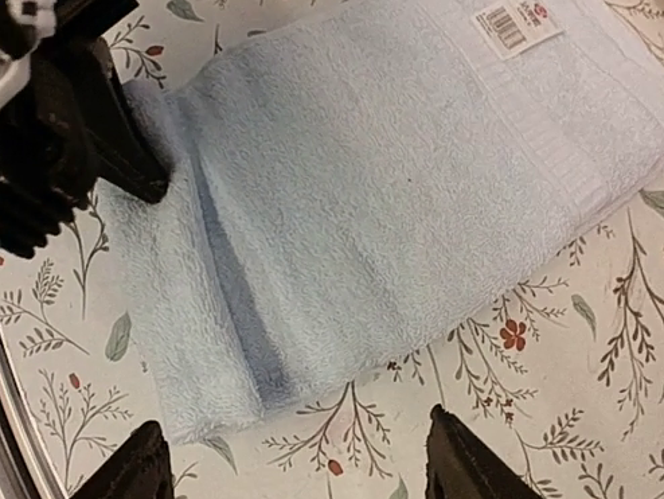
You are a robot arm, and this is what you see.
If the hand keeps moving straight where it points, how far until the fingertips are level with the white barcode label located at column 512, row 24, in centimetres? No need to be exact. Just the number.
17

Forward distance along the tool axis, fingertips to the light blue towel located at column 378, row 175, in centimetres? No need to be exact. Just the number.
12

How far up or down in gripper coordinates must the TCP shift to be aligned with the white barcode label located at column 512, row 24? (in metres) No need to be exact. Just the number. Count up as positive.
+0.08

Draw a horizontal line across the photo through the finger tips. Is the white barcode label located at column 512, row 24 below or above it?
above

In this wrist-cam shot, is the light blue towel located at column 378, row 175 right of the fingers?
yes

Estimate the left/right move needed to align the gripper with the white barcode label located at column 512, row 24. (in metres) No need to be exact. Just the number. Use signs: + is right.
+0.12

